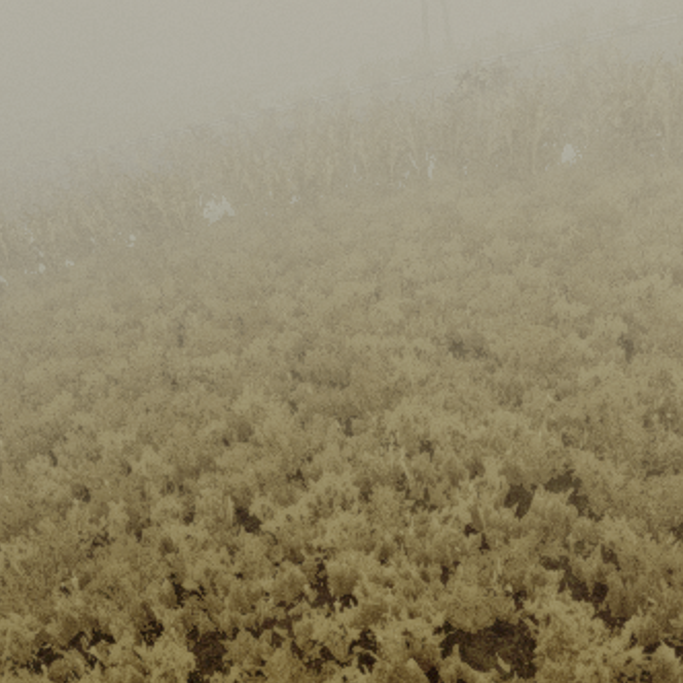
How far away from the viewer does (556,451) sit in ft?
22.9

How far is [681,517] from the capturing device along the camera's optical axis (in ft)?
19.5

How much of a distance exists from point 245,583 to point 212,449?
2501 mm

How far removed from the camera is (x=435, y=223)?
13.6m

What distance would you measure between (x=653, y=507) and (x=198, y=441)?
4.78m

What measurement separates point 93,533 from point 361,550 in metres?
2.87

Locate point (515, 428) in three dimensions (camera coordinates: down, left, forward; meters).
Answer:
(0.96, -1.75, 7.26)

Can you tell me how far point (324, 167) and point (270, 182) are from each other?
1496mm

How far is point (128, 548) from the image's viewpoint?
5851mm

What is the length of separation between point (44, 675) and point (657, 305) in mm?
8132

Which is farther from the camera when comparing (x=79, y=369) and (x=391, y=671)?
(x=79, y=369)

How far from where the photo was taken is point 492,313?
10123mm

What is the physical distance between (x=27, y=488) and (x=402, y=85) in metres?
32.4

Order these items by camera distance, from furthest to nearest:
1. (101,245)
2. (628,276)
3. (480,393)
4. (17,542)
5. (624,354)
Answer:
1. (101,245)
2. (628,276)
3. (624,354)
4. (480,393)
5. (17,542)

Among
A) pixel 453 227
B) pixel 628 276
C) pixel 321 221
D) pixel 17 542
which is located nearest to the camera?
pixel 17 542

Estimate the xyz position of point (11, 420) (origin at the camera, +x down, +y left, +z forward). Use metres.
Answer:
(1.15, 4.97, 9.18)

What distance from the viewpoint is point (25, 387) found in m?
11.2

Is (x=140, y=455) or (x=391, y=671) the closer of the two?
(x=391, y=671)

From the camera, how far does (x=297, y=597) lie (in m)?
5.80

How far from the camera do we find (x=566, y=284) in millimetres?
10679

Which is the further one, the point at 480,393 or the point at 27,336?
the point at 27,336

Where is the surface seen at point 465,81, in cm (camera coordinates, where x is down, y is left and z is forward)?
(-728, -330, 2177)
